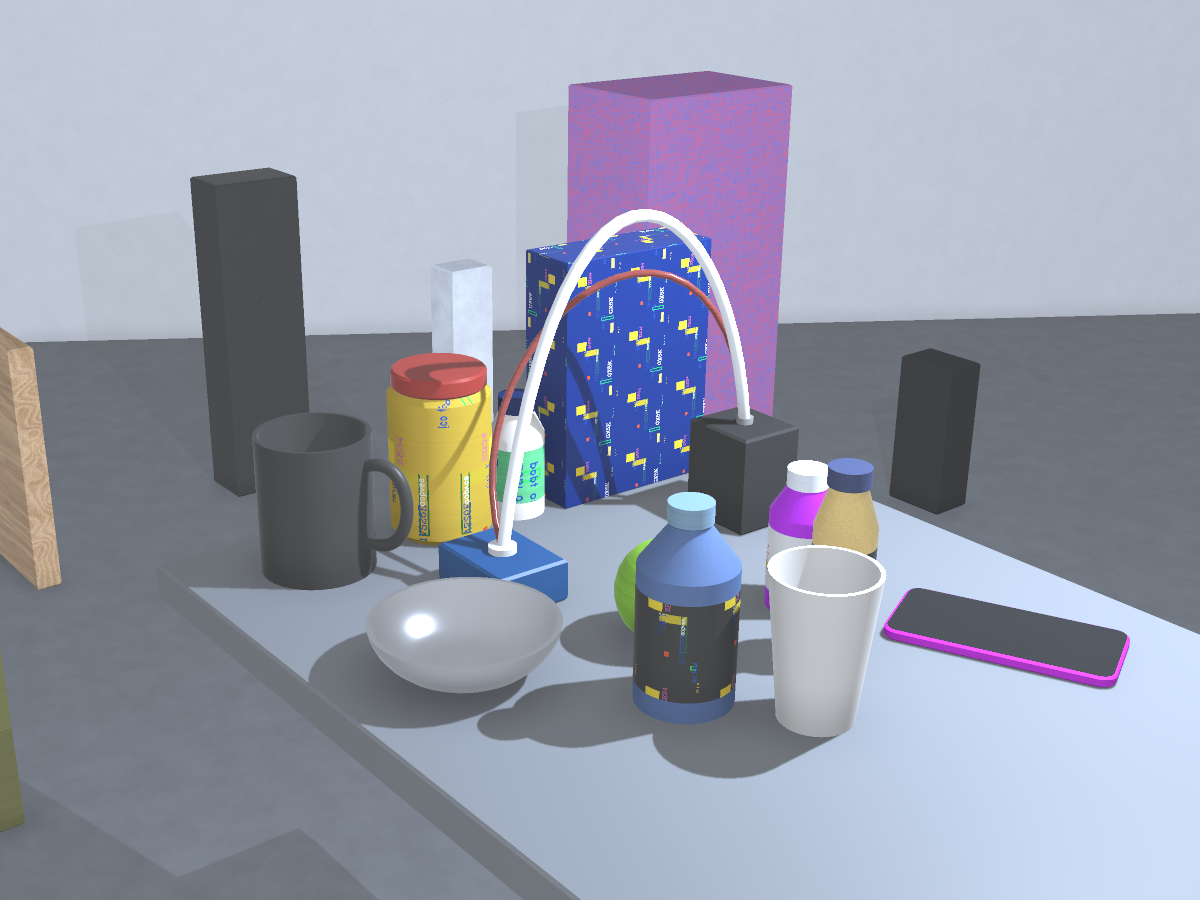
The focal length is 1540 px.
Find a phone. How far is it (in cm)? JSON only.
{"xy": [1009, 637], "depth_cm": 106.9}
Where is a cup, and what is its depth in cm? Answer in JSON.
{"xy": [821, 634], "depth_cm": 92.5}
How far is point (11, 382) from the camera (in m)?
2.860
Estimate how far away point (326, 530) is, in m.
1.122
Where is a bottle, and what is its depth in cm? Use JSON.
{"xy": [686, 617], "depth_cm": 94.4}
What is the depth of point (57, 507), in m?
3.398
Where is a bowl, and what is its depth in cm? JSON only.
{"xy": [464, 632], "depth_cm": 106.5}
